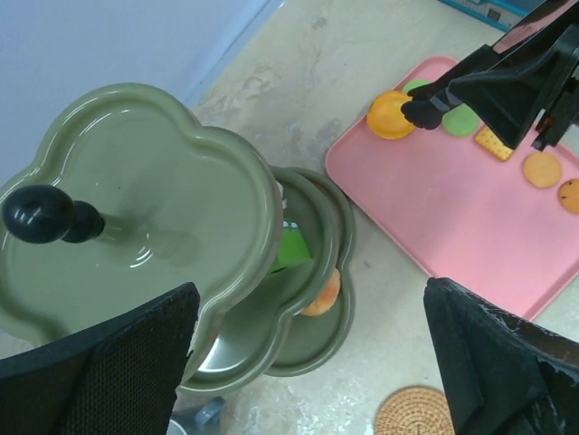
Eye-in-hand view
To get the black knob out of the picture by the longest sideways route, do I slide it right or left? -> right
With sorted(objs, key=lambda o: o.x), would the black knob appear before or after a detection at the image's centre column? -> before
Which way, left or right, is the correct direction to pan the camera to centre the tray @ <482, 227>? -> right
